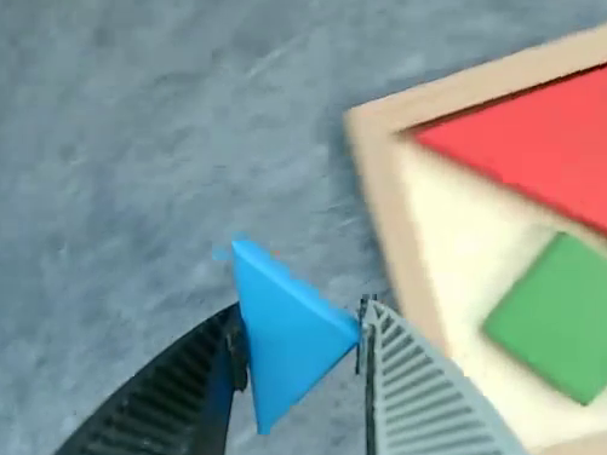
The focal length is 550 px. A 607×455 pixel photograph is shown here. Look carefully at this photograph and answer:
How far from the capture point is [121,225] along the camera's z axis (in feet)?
0.553

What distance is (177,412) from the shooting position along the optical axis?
93mm

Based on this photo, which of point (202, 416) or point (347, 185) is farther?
point (347, 185)

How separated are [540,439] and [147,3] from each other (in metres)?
0.172

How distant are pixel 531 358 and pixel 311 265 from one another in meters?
0.066

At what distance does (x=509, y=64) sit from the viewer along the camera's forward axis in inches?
5.79

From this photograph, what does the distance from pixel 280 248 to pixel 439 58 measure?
71 mm

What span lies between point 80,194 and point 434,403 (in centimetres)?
12.6

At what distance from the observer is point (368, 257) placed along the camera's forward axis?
163 millimetres

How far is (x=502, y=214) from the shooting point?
15.7 cm

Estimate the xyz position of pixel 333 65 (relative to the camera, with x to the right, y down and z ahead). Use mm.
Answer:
(9, -46, 159)

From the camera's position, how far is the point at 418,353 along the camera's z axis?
105mm

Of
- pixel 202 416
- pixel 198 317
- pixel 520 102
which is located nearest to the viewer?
pixel 202 416

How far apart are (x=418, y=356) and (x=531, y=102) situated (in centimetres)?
8.1

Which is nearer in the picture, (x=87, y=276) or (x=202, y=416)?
(x=202, y=416)

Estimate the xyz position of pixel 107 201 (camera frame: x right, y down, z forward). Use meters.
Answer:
(-0.061, -0.008, 0.168)

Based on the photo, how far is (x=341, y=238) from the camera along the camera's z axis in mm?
163

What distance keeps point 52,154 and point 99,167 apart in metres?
0.016

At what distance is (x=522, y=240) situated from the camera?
157 mm

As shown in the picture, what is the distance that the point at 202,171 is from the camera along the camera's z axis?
6.49 inches

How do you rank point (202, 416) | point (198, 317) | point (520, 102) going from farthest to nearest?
point (198, 317), point (520, 102), point (202, 416)

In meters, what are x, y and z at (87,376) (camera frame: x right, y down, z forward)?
(-0.070, 0.048, 0.174)

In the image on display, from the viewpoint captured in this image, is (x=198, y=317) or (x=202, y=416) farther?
(x=198, y=317)
